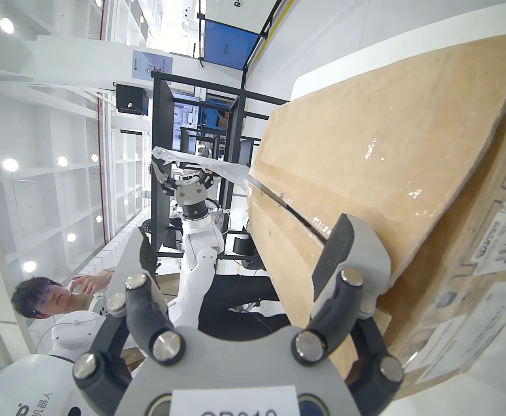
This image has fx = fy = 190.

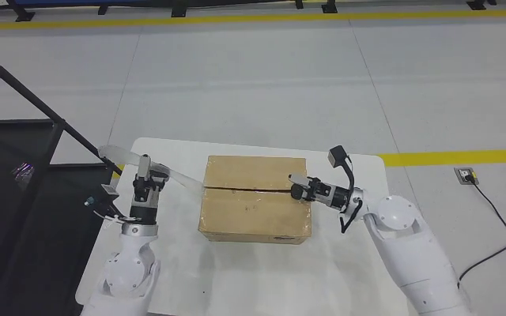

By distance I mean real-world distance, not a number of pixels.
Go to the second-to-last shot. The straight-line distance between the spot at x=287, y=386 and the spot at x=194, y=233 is 17.1 in.
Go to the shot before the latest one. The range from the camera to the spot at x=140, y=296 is 2.8 in.
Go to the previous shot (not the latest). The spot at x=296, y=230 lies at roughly 7.0 in from the camera.
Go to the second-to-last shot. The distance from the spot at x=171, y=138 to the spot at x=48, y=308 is 39.7 in.
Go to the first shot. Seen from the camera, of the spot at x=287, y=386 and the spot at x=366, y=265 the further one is the spot at x=366, y=265.
